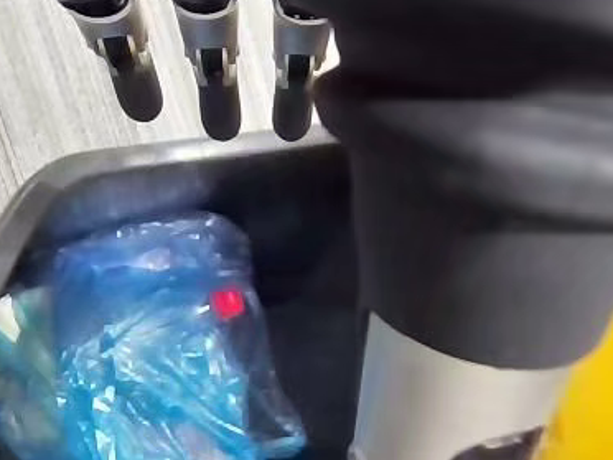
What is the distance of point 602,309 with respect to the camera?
3.54 inches

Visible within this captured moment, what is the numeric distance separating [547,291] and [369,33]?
0.136 feet

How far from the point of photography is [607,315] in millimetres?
92

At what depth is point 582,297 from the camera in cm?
8.2

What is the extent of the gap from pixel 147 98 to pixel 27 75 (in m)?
0.390

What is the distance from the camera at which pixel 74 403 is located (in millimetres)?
315

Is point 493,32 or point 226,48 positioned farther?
point 226,48

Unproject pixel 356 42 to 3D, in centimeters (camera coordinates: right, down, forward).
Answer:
(0.6, -2.3, 6.0)

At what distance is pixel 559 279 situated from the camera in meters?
0.067

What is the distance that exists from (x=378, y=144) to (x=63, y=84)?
0.548 m

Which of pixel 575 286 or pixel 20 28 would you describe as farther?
pixel 20 28

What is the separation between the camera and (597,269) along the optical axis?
0.083m

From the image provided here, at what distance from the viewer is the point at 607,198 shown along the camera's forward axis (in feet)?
0.235

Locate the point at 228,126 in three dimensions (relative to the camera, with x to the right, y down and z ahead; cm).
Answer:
(-3.2, -4.3, 20.3)

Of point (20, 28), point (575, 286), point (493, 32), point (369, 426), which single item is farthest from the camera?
point (20, 28)

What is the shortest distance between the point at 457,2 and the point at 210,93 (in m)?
0.153

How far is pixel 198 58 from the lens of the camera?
0.171m
